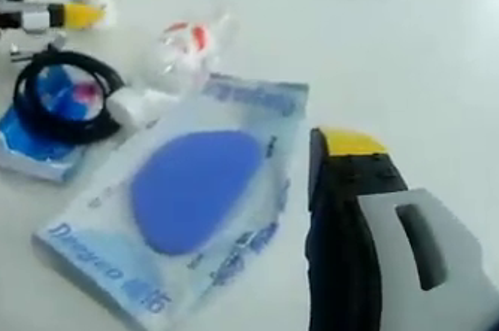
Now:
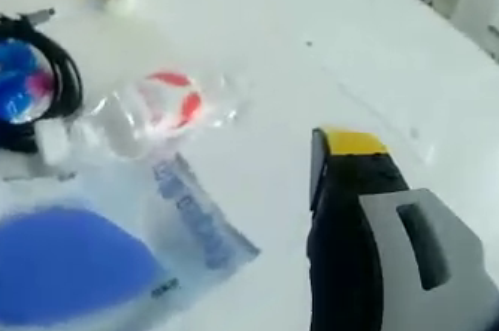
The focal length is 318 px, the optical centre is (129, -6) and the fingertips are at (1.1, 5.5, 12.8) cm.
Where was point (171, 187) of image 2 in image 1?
[222, 92]
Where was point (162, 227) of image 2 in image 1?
[239, 113]
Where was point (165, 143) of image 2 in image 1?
[200, 67]
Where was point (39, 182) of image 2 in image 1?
[138, 137]
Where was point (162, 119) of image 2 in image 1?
[189, 49]
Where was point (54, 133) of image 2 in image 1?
[128, 94]
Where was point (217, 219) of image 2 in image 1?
[266, 87]
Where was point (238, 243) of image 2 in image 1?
[292, 90]
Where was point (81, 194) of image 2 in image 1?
[171, 128]
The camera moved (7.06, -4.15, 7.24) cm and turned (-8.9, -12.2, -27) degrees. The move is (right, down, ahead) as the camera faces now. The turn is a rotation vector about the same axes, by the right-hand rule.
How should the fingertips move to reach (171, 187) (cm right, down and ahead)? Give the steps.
In image 1: (222, 92)
Lens distortion: too large to triangulate
Depth by eye ≈ 18.5 cm
Right of the camera ≈ 2.8 cm
Down from the camera ≈ 13.1 cm
From the fingertips = (right, down, depth) - fingertips = (2.8, 13.1, 18.5) - (1.1, 5.5, 12.8) = (1.7, 7.6, 5.7) cm
Between the fingers? no
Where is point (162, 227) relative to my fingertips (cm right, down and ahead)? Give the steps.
In image 1: (239, 113)
Lens distortion: too large to triangulate
Depth by eye ≈ 16.1 cm
Right of the camera ≈ 2.1 cm
Down from the camera ≈ 14.8 cm
From the fingertips = (right, down, depth) - fingertips = (2.1, 14.8, 16.1) - (1.1, 5.5, 12.8) = (1.0, 9.3, 3.3) cm
Between the fingers? no
